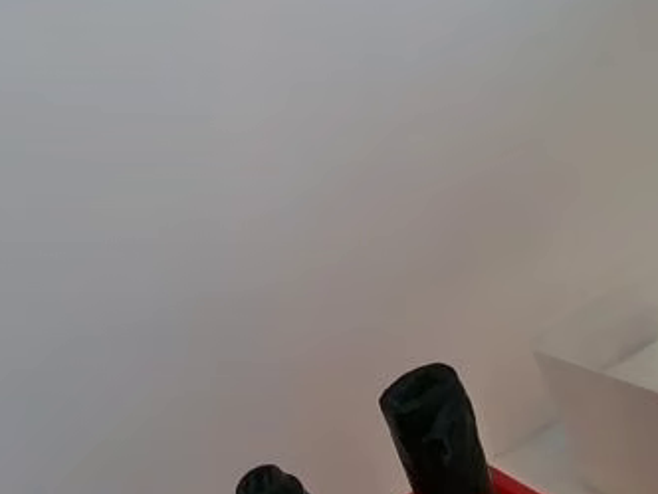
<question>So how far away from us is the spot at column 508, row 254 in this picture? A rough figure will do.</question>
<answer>23 inches.</answer>
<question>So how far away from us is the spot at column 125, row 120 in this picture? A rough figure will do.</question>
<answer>19 inches.</answer>
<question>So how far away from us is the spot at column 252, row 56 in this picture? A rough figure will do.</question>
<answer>20 inches.</answer>
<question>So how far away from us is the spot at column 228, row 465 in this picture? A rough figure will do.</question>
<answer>21 inches.</answer>
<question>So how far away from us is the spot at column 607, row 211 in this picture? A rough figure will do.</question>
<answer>25 inches.</answer>
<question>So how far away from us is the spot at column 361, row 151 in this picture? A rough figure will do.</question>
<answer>21 inches.</answer>
